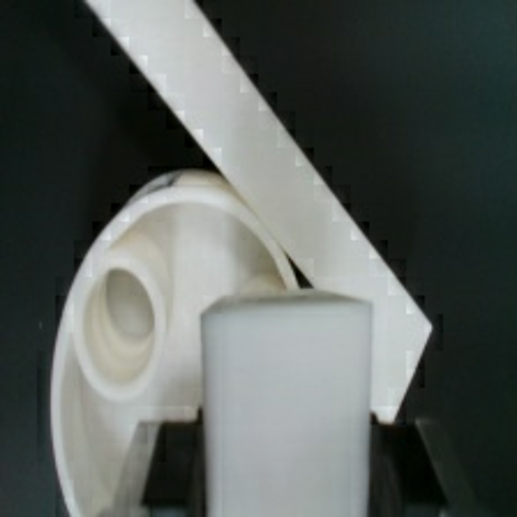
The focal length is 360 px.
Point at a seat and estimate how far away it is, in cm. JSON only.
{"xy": [105, 312], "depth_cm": 14.6}
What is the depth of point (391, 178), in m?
0.173
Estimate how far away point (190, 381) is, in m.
0.162
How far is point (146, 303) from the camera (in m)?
0.155
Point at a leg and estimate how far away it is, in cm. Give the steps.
Location: (285, 398)
Edge pixels: (204, 403), (368, 403)
Size in the image = 368 − 204 = 164 px
Real size ≈ 3.5 cm
Depth = focal length × real size ÷ size in the image = 360 × 3.5 ÷ 164 = 7.7 cm
